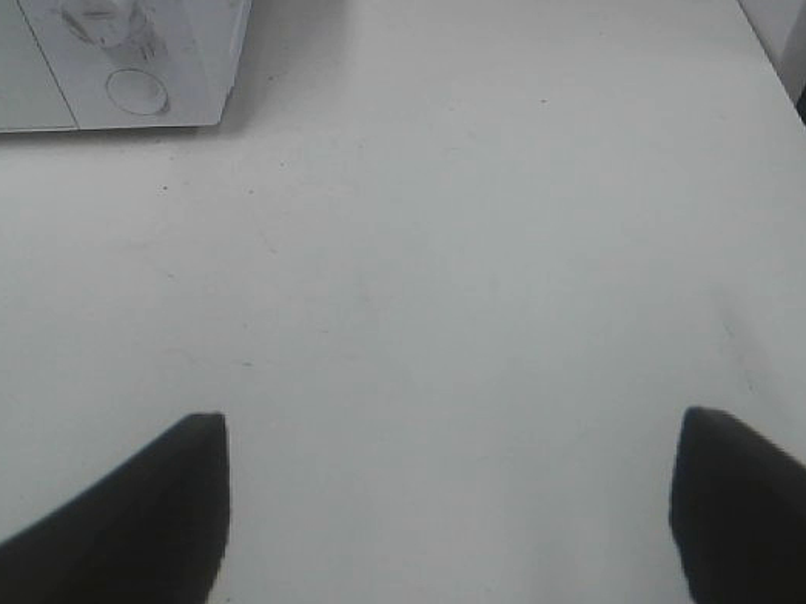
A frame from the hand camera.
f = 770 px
(1) Estimate from the photo: is the microwave at x=97, y=26 within 10 inches of the gripper's fingertips in a straight line?
A. Yes
B. No
Solution: B. No
(2) Estimate from the photo: is the round button at x=134, y=91 within 8.2 inches of the gripper's fingertips in a straight line?
A. No
B. Yes
Solution: A. No
